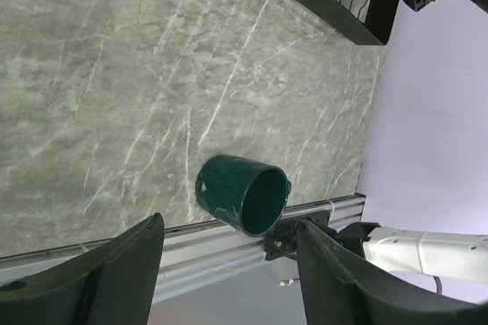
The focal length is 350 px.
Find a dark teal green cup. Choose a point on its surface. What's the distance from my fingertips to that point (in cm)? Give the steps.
Where the fingertips would meet: at (229, 225), depth ≈ 14.9 cm
Dark teal green cup: at (243, 192), depth ≈ 38.7 cm
Forward = object depth − fingertip depth = 38.7 − 14.9 = 23.8 cm
Right of the fingertips ≈ 0.6 cm
Down from the fingertips ≈ -0.8 cm
Total distance = √(forward² + right² + down²) = √(23.8² + 0.6² + (-0.8)²) = 23.8 cm
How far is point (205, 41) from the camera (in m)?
0.391
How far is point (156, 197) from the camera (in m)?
0.400
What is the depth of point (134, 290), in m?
0.111
